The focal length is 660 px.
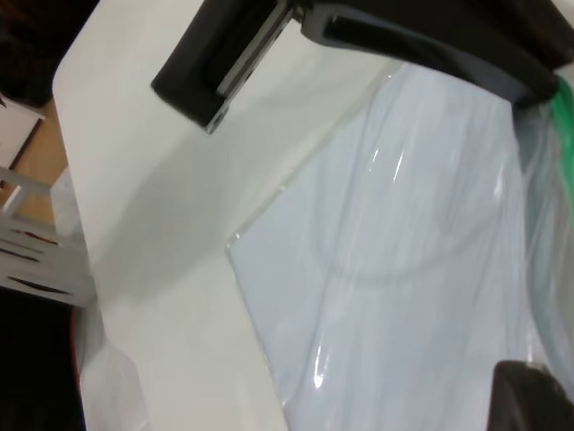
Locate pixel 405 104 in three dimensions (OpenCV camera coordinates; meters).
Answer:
(0.061, -0.058, 0.347)

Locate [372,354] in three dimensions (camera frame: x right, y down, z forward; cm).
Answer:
(4.0, 6.5, 31.0)

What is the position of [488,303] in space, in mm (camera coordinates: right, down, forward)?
(81, 36, 270)

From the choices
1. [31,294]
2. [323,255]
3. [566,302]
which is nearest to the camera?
[566,302]

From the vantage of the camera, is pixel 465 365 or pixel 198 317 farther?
pixel 198 317

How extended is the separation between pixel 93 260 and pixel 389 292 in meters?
0.322

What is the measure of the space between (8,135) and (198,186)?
8.336ft

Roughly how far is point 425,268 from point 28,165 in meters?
2.614

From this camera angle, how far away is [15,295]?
1.101 m

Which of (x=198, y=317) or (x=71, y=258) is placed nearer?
(x=198, y=317)

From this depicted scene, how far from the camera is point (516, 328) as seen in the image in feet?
0.845

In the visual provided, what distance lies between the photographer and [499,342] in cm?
26.1

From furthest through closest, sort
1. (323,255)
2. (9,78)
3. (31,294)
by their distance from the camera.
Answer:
1. (9,78)
2. (31,294)
3. (323,255)

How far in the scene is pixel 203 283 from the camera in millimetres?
438

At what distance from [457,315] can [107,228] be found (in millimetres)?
357

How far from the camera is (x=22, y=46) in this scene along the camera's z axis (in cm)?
174.9

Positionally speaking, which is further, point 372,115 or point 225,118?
point 225,118

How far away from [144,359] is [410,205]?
0.233 meters

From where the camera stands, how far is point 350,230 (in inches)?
13.63

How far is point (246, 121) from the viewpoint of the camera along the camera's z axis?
0.461 meters

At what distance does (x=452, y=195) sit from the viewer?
0.995ft

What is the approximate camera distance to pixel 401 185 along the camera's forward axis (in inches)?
12.98

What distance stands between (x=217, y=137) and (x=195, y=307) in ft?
0.414
